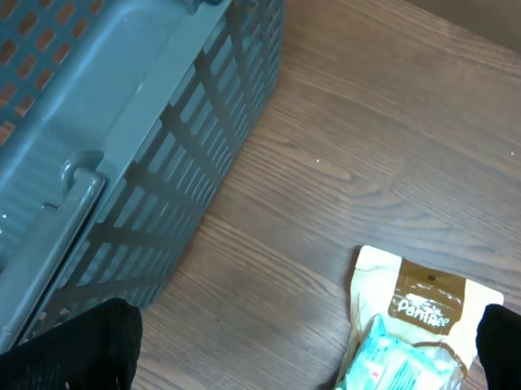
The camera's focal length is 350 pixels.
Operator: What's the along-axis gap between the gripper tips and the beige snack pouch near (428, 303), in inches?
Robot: 7.9 in
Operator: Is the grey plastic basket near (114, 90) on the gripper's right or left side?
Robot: left
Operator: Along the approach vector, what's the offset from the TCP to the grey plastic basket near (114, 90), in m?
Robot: 0.369 m
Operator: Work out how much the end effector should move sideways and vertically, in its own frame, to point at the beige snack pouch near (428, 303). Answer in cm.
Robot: right: 12.4 cm and down: 18.2 cm
